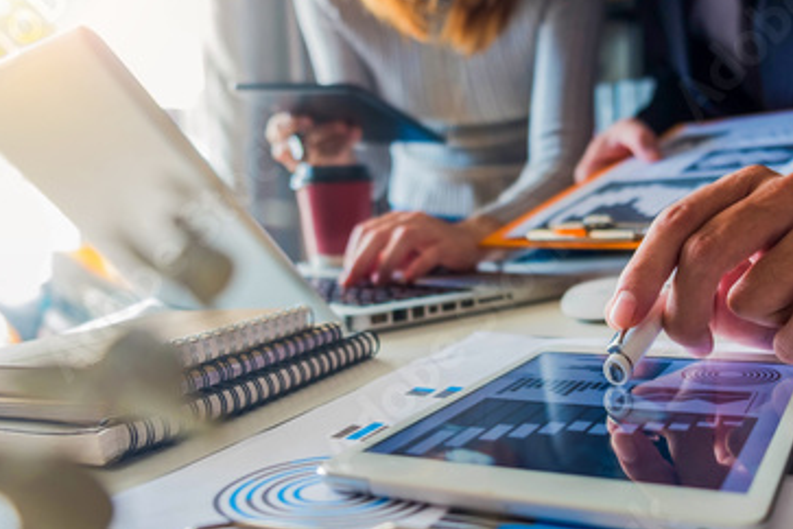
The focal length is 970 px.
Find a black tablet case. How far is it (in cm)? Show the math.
Pixel: (346, 108)
Endpoints: (239, 84), (442, 136)
Apparent size = sqrt((442 - 239)**2 + (136 - 84)**2) = 210 px
Real size ~ 18.7 cm
Distance = focal length * real size / apparent size = 970 * 18.7 / 210 = 86.4 cm
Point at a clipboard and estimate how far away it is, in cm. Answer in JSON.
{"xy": [673, 184], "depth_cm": 72.0}
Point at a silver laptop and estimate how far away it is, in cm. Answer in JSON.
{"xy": [175, 195], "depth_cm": 52.9}
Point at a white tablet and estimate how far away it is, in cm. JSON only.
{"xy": [604, 447], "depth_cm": 37.8}
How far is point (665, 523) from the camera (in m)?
0.324
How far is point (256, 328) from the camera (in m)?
0.494
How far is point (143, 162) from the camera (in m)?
0.520
